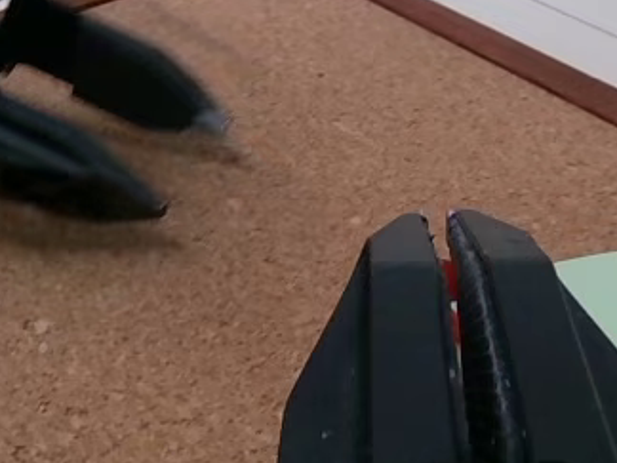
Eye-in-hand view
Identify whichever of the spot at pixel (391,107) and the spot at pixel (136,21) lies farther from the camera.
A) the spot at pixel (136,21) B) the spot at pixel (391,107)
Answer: A
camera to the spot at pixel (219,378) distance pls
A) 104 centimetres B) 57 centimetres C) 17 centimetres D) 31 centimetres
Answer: C
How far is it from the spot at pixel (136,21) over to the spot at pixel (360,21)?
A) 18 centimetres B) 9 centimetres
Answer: B
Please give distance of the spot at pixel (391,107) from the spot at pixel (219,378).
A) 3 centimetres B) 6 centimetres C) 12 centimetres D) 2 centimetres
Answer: C
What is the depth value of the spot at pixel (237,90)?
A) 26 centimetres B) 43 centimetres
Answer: A
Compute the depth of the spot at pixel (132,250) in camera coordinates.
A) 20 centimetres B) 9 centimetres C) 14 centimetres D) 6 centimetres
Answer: A
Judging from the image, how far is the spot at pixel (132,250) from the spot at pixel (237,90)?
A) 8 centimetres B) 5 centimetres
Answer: A
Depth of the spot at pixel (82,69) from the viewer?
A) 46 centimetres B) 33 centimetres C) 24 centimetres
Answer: C
